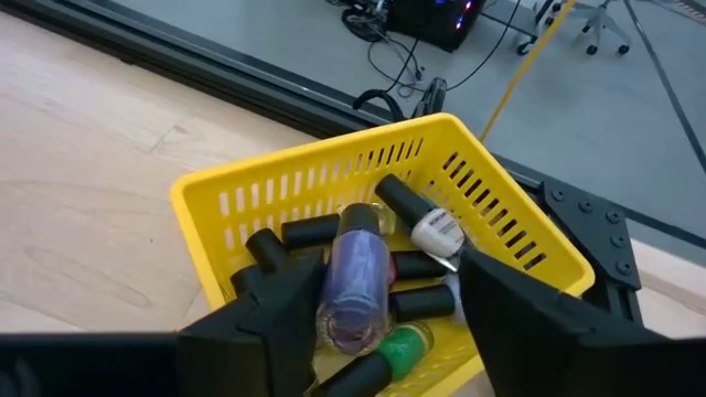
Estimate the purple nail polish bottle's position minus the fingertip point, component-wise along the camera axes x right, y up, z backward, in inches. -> (-0.4, -0.4, 0.8)
